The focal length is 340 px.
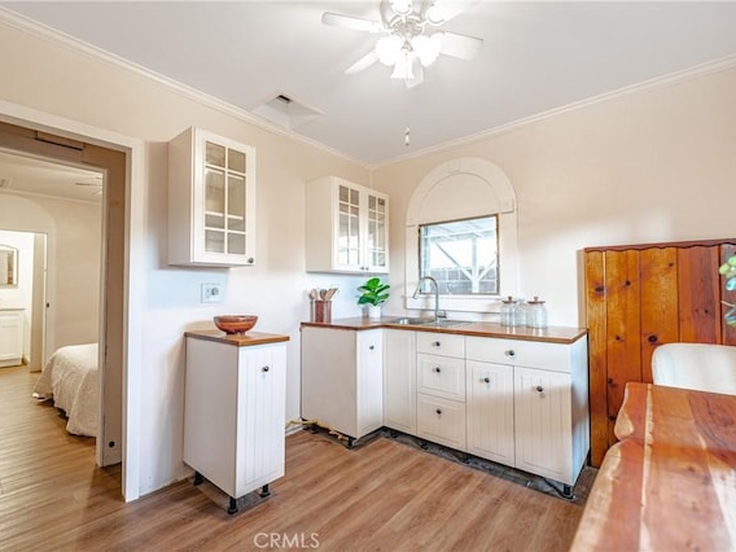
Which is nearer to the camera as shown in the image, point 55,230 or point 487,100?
point 487,100

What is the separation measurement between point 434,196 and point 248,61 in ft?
6.04

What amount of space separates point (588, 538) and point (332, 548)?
1372mm

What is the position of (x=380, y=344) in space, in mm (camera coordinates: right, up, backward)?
(97, -538, -2720)

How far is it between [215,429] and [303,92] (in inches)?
85.8

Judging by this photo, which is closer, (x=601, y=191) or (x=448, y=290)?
(x=601, y=191)

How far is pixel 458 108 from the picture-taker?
2.51m

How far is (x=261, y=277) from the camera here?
2643 millimetres

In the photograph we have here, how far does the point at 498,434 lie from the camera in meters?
2.15

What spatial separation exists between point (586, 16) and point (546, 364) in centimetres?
181

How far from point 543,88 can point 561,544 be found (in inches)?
101

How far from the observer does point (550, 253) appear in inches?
99.7

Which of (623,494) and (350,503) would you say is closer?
(623,494)

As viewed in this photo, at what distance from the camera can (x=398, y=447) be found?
2.52 metres

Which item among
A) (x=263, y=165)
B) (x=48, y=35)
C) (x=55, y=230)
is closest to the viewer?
(x=48, y=35)

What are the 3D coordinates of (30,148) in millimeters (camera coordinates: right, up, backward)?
(-2071, 783, -2116)

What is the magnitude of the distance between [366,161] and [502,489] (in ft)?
9.85

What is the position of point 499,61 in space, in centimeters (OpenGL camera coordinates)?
(76, 125, -199)

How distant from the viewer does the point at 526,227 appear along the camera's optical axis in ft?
8.68

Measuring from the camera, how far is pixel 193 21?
171cm

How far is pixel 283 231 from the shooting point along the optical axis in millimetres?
2827

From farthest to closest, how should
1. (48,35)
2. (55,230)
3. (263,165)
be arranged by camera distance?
(55,230) > (263,165) > (48,35)

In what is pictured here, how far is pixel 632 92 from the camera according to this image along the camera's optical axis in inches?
87.5
